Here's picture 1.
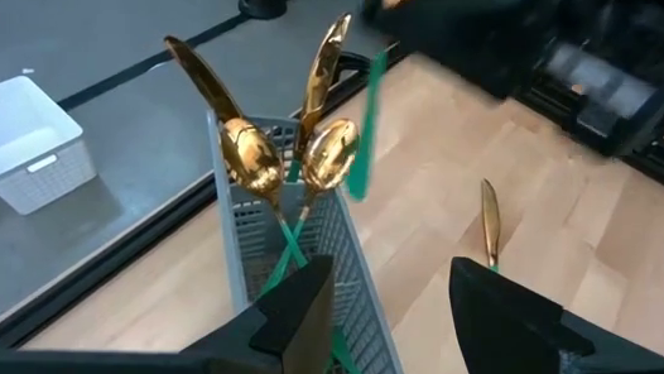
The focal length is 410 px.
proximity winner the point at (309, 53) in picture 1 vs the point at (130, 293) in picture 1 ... The point at (130, 293) in picture 1.
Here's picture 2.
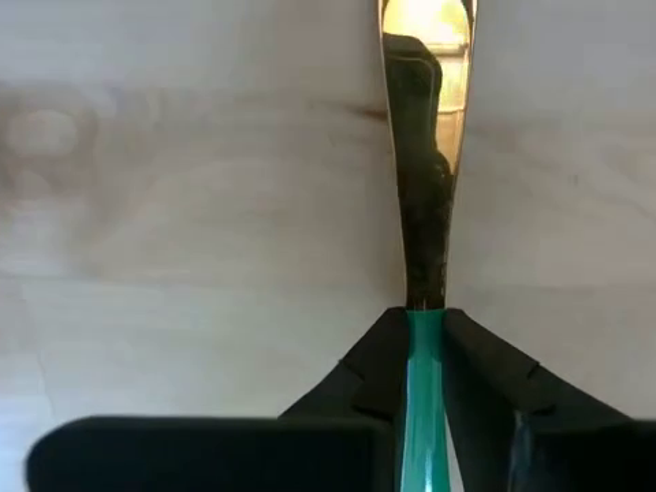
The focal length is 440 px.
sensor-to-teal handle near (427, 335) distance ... 0.1 meters.
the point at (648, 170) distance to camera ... 0.1 meters.
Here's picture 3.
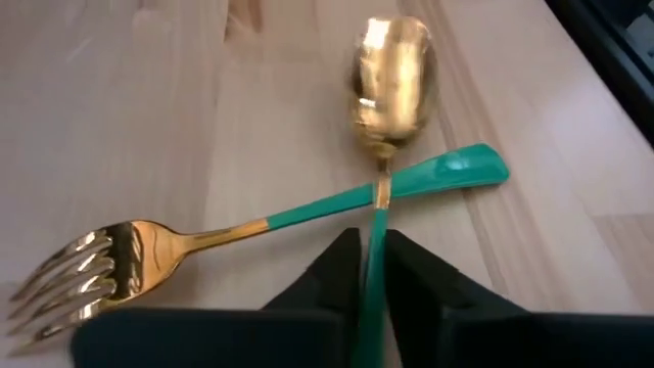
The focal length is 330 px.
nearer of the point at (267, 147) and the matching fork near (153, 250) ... The matching fork near (153, 250).
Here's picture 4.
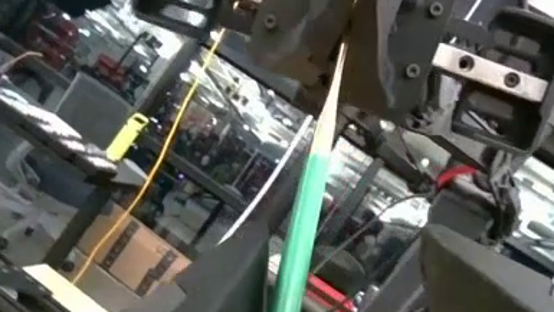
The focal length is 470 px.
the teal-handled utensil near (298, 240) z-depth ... 0.1 meters.
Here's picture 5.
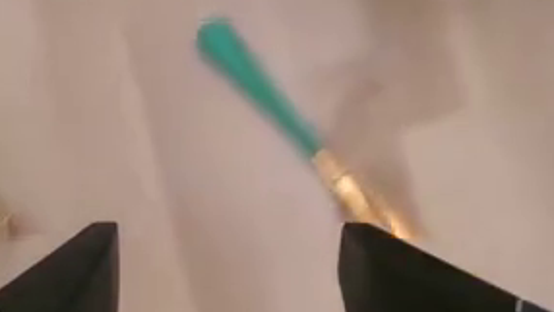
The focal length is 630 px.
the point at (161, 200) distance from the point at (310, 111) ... 0.1 meters.
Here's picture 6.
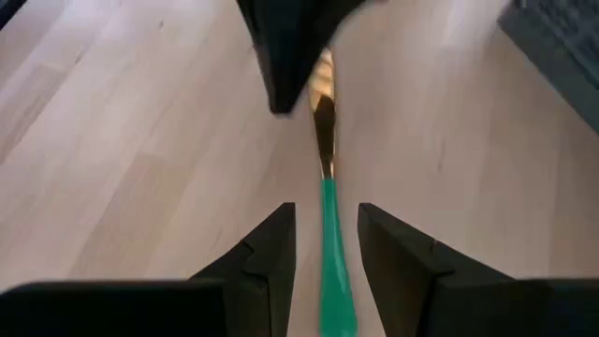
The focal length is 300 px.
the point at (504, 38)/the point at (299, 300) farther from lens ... The point at (504, 38).
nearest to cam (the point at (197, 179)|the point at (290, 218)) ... The point at (290, 218).
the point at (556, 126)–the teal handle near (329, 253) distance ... 0.2 meters.
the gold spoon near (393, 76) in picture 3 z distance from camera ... 0.1 meters.
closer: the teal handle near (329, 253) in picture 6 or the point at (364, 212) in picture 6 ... The point at (364, 212) in picture 6.
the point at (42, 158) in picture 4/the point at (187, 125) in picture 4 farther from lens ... The point at (187, 125) in picture 4.
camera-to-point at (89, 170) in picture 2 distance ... 0.1 meters.
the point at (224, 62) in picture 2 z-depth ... 0.1 meters.
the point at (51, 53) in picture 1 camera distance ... 1.9 meters.
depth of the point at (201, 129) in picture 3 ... 0.1 meters.
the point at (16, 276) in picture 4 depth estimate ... 0.6 meters.
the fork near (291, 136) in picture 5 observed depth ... 0.4 meters.
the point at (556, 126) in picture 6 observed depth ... 0.2 meters.
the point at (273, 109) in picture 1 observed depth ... 1.8 meters.
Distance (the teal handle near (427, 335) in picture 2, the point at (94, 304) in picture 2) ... 0.1 meters.
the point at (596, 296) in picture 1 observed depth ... 0.5 meters.
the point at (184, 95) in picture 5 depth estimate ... 0.4 meters.
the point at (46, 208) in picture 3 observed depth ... 0.1 meters.
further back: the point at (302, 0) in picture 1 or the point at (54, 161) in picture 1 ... The point at (302, 0) in picture 1.
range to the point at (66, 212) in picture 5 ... 0.4 meters.
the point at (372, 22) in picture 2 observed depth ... 0.1 meters.
